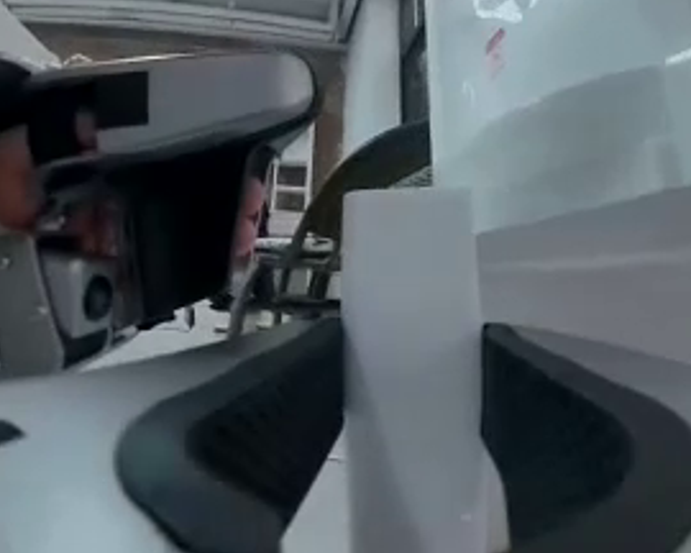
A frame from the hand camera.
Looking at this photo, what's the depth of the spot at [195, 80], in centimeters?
About 11.5 centimeters from the camera.
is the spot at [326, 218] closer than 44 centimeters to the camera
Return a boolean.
False
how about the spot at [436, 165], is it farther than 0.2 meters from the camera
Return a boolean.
True
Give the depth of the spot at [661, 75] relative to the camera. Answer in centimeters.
11.1 centimeters.
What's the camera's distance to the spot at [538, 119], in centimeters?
Maybe 16.8 centimeters.
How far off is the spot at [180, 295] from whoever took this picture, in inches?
7.0 inches from the camera.
